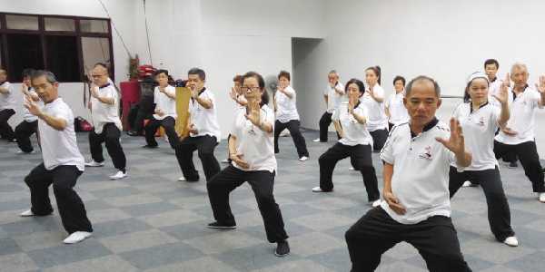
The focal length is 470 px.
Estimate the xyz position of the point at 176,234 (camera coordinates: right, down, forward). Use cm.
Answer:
(-77, 80, 381)

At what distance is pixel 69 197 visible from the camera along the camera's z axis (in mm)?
3582

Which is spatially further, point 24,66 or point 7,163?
point 24,66

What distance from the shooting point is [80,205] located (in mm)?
3678

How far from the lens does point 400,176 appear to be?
2.25 m

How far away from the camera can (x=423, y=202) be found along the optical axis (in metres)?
2.18

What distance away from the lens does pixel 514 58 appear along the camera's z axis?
709 centimetres

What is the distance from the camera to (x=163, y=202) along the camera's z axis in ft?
15.8

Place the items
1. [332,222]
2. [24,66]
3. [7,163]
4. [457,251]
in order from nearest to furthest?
[457,251] < [332,222] < [7,163] < [24,66]

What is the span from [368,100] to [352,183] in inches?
81.7

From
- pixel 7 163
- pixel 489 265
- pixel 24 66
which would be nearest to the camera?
pixel 489 265

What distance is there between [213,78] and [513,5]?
5.34 m

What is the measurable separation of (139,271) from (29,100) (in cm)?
154

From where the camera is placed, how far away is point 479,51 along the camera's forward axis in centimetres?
754

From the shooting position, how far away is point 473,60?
7613 millimetres

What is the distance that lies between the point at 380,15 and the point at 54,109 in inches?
276

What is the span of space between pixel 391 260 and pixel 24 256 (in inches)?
101

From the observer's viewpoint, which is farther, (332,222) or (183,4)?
(183,4)

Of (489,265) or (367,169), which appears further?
(367,169)

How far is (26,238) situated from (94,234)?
1.68 feet

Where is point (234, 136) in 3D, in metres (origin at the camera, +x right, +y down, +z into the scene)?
(-0.29, 0.00, 3.62)

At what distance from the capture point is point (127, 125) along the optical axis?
413 inches

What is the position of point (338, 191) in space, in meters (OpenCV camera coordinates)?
(0.72, 0.61, 5.18)
